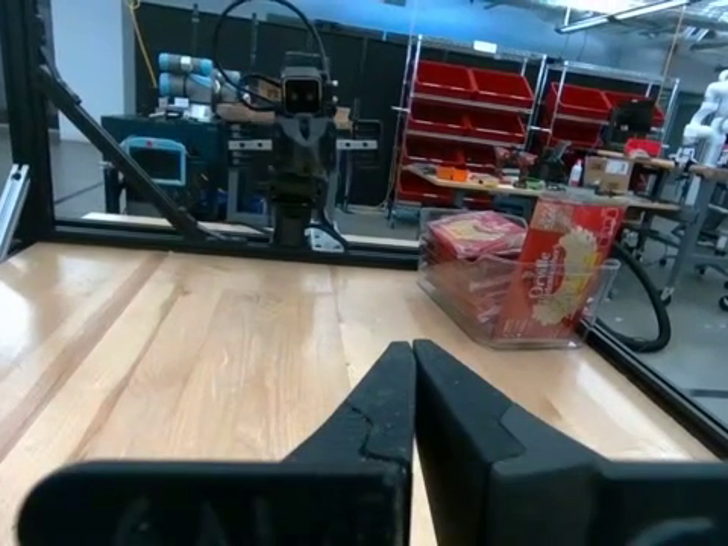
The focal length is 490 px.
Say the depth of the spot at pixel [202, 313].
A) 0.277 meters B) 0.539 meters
B) 0.539 meters
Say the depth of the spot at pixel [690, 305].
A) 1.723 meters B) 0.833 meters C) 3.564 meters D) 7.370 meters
C) 3.564 meters
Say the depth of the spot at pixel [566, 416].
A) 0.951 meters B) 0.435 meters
B) 0.435 meters
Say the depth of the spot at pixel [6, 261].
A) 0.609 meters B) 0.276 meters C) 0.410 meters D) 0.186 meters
A) 0.609 meters
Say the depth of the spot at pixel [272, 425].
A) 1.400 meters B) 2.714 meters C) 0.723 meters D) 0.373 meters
D) 0.373 meters
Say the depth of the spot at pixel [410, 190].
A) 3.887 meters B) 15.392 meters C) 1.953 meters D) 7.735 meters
A) 3.887 meters
